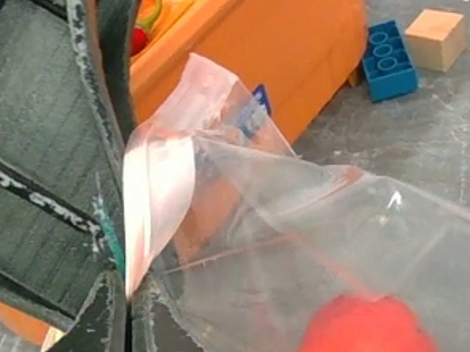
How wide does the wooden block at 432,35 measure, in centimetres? Approx. 4.3 cm.
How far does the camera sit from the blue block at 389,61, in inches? Approx. 19.0 in.
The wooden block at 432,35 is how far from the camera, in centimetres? Approx. 47.0 cm.
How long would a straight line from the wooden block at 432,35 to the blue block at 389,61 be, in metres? Approx. 0.032 m.
